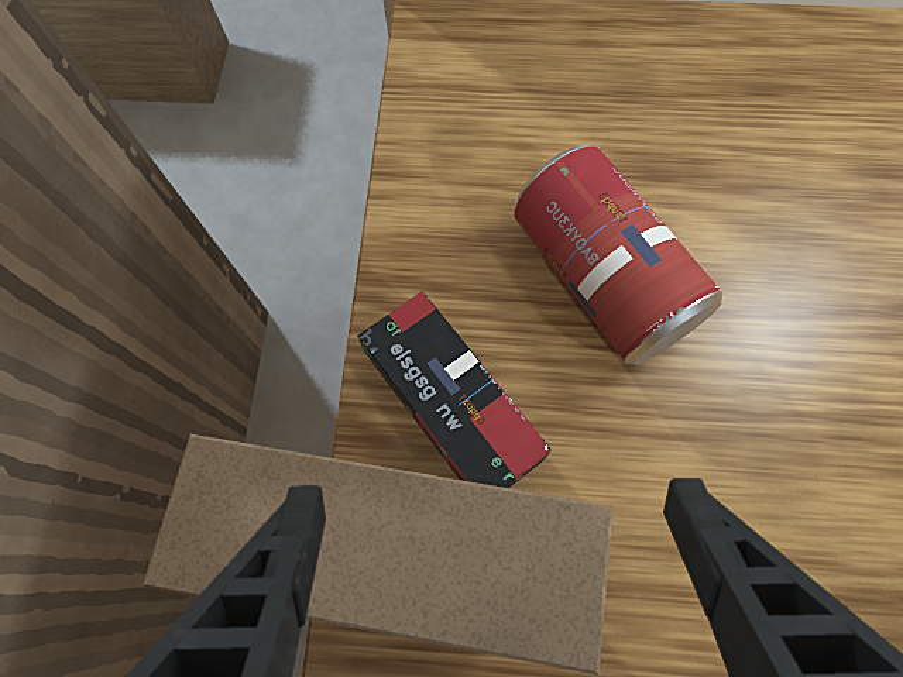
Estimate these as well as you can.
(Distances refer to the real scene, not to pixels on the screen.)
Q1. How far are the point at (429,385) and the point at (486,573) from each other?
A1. 211 mm

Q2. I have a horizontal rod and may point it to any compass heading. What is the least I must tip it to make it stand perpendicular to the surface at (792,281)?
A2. 90 deg

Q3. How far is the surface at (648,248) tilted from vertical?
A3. 86 deg

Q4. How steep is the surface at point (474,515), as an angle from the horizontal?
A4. 0 deg

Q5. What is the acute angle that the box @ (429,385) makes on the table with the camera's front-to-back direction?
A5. 33 deg

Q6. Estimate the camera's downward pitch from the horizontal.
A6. 70 deg

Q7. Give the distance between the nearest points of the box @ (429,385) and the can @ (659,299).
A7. 67 mm

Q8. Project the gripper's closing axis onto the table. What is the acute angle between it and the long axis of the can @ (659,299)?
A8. 59 deg

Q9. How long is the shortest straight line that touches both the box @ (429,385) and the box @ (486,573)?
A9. 15 mm

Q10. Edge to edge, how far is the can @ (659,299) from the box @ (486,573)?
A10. 114 mm

